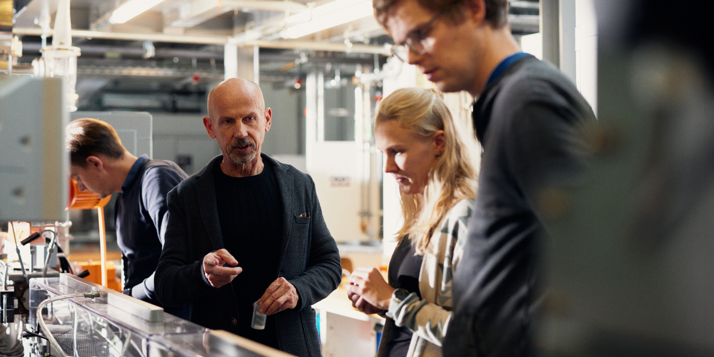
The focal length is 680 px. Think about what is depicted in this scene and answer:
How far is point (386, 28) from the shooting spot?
0.97 meters

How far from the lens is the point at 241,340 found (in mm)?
1215

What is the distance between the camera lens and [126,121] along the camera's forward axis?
4190 mm

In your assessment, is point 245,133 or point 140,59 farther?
point 140,59

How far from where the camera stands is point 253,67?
6.95 metres

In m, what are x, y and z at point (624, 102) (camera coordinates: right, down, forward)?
(0.21, -0.06, 0.55)

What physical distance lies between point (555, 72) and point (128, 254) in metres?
2.10

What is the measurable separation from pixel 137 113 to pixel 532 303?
382 centimetres

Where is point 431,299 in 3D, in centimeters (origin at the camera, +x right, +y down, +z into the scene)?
(13, 22, 122)

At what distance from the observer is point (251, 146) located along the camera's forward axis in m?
1.96

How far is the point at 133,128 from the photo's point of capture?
421 cm

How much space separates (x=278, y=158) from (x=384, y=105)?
7.99m

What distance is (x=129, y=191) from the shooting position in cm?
256

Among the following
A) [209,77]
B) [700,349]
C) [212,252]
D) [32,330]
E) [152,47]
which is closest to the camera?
[700,349]

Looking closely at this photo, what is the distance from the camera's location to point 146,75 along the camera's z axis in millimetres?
8562

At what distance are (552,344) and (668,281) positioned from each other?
0.42 feet

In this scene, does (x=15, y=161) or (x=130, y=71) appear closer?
(x=15, y=161)

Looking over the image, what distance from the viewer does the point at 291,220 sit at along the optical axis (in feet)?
6.45

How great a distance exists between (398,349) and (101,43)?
25.2ft

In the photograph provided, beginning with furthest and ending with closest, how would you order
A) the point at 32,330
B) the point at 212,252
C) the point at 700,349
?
the point at 32,330 > the point at 212,252 > the point at 700,349

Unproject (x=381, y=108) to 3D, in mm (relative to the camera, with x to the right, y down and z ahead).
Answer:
(52, -147, 1439)

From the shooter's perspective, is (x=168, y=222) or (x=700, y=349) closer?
(x=700, y=349)

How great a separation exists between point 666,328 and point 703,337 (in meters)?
0.03
